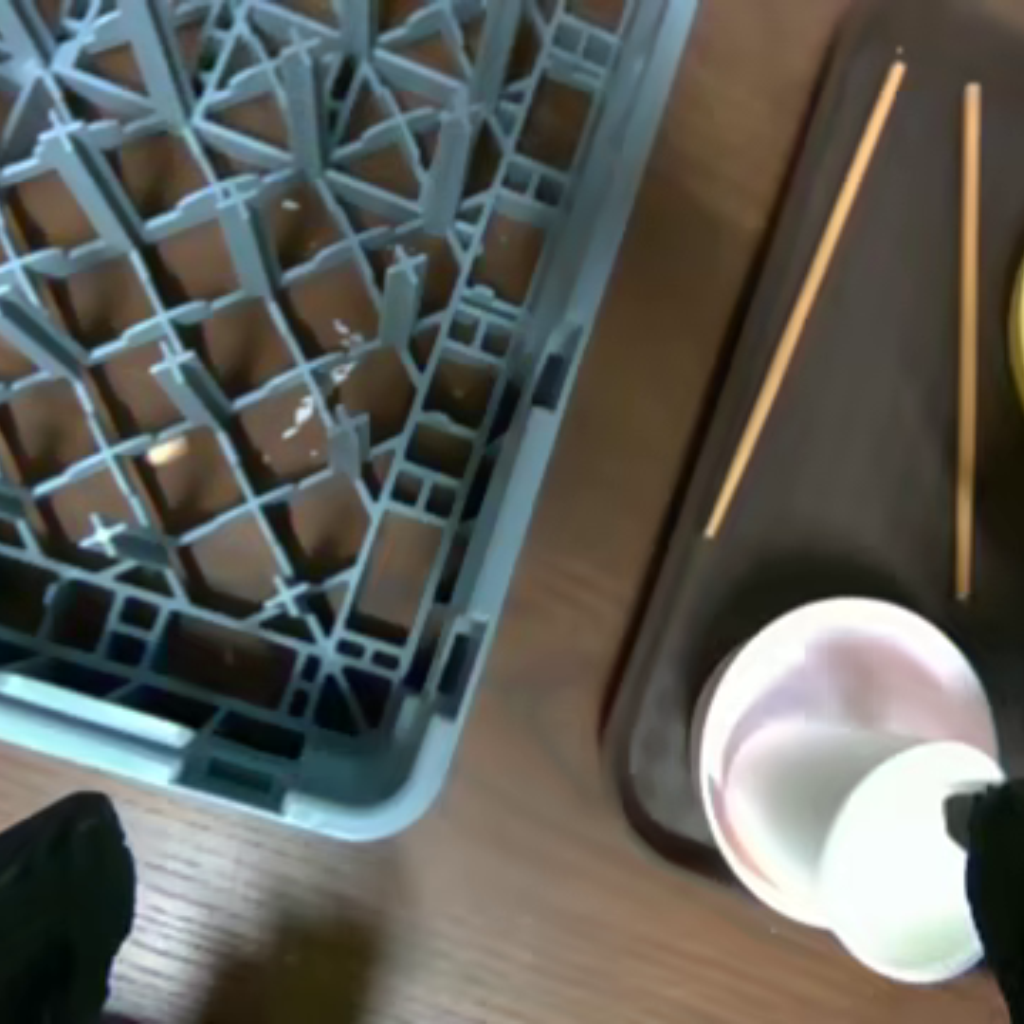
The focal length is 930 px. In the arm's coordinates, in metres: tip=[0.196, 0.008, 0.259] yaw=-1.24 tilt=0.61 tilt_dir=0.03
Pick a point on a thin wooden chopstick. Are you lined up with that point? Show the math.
Thin wooden chopstick: at (894, 72)
Spot straight below the gripper: (395, 684)
Error right in the picture ≈ 0.218 m
Error up in the picture ≈ 0.276 m
Picture right, in the arm's axes = (cos(yaw), sin(yaw)) = (cos(-1.24), sin(-1.24)) = (0.325, -0.946)
Picture up, in the arm's axes = (-sin(yaw), cos(yaw)) = (0.946, 0.325)
Move = error right × picture right + error up × picture up = 0.218 × (0.325, -0.946) + 0.276 × (0.946, 0.325) = (0.332, -0.117) m
Target = tip + move = (0.196, 0.008) + (0.332, -0.117) = (0.528, -0.109) m
Distance to move = √(0.332² + (-0.117)²) = 0.352 m
Lined up (within 0.02 m)? 0.352 ≥ 0.02, so no
